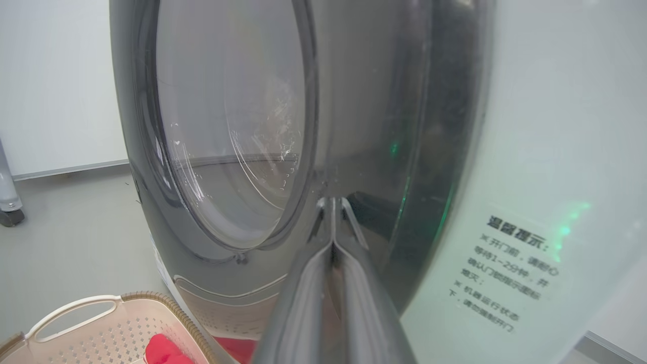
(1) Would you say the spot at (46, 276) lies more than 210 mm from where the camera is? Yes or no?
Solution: yes
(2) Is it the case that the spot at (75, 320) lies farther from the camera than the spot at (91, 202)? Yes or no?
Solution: no
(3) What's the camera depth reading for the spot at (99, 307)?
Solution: It's about 335 mm away.
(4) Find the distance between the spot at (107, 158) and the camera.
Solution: I'd say 897 mm.
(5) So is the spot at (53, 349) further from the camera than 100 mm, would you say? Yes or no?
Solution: yes
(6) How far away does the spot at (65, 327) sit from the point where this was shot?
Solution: About 315 mm from the camera.
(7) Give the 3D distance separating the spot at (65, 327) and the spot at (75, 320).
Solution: My estimate is 15 mm.
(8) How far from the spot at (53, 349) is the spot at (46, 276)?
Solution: They're about 343 mm apart.
